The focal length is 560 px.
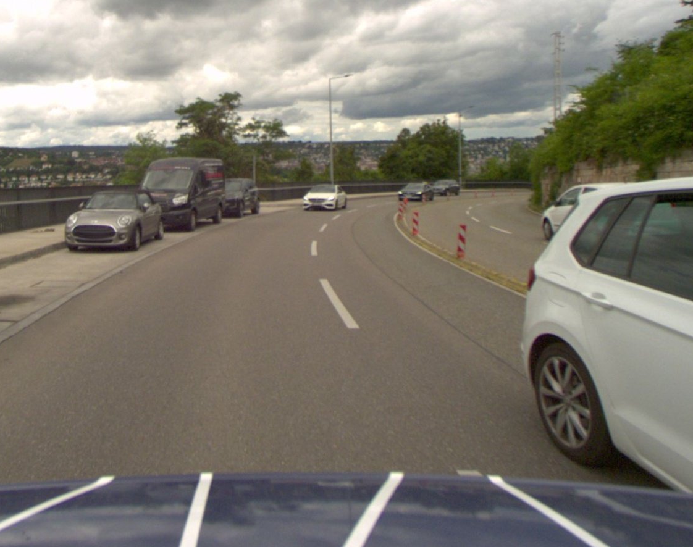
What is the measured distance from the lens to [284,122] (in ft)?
166

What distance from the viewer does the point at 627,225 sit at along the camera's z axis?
3.28 m

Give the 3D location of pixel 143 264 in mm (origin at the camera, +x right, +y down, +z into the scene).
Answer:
(-4230, -136, 11097)

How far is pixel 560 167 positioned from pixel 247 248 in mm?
17087

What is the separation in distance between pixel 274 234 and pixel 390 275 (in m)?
8.17

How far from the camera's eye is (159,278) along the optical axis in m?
9.59

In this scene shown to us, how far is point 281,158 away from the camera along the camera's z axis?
49702 millimetres

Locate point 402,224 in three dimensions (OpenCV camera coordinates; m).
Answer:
(1.90, -1.99, 23.17)

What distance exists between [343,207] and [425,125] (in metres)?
48.0

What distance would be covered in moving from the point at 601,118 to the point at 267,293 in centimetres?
1621

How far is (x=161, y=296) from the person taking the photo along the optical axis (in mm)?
8164

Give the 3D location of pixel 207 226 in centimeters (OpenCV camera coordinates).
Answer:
(-528, -169, 2037)

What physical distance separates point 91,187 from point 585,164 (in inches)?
741

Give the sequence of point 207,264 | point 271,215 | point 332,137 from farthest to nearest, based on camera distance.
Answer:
point 332,137, point 271,215, point 207,264

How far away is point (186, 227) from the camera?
1727 cm

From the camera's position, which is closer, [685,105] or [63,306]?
[63,306]

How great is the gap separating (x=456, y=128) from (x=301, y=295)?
74.5m

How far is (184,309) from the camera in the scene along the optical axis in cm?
743

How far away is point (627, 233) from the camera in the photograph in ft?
10.7

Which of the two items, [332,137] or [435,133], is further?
[435,133]

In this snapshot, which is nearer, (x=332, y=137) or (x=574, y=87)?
(x=574, y=87)

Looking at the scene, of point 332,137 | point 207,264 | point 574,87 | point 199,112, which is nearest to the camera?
point 207,264

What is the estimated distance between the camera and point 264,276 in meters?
10.3
